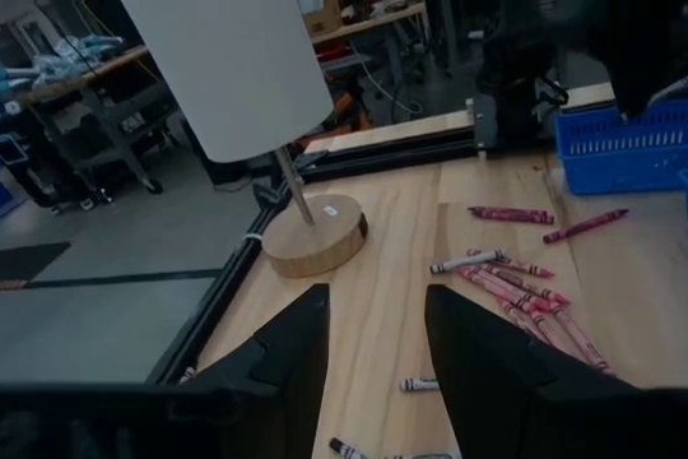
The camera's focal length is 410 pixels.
Is the silvery-grey paper-wrapped crayon located at <487, 255> right of the gripper or left of it?
(a) left (b) right
Answer: (b)
remaining TCP advance to the silvery-grey paper-wrapped crayon located at <487, 255>?
(a) 521 millimeters (b) 296 millimeters (c) 168 millimeters
Answer: (b)
